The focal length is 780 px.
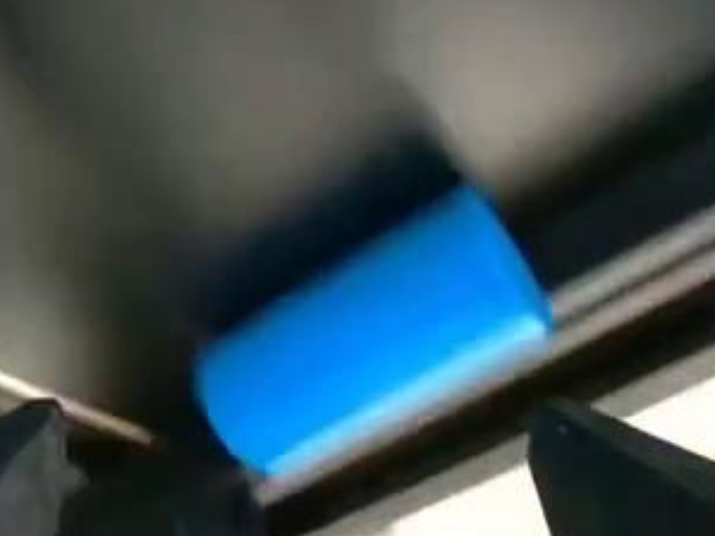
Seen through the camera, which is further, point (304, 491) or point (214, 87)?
point (304, 491)

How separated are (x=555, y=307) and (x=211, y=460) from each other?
0.091 m

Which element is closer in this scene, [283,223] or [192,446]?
[283,223]

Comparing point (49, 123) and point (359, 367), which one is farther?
point (359, 367)

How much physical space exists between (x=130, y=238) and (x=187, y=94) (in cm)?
3.5

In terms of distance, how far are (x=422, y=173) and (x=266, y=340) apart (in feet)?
0.156

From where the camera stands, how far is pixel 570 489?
0.098 metres

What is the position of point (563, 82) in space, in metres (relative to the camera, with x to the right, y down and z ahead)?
(0.036, -0.033, 0.148)

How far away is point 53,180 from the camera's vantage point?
13.2 cm

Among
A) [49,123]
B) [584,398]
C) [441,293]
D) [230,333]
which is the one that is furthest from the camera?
[584,398]

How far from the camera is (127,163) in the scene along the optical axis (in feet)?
0.440

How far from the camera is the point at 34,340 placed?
0.534 feet

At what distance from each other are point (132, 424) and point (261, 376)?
54mm

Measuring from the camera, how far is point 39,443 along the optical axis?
0.087 m

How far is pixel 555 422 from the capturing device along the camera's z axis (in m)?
0.103

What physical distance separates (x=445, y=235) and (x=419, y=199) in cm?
1.2

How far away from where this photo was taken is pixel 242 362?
166 millimetres

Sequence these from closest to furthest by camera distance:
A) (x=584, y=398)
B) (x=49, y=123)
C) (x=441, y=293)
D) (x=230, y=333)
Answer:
(x=49, y=123)
(x=441, y=293)
(x=230, y=333)
(x=584, y=398)

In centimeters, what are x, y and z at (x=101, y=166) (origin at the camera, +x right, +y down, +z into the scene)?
(-4.5, -1.8, 13.3)

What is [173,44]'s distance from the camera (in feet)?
0.390

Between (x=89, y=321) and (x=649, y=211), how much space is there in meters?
0.119

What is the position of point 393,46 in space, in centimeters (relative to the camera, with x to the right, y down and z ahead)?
(0.5, -3.6, 13.1)

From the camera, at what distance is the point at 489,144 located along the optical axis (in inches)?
6.09
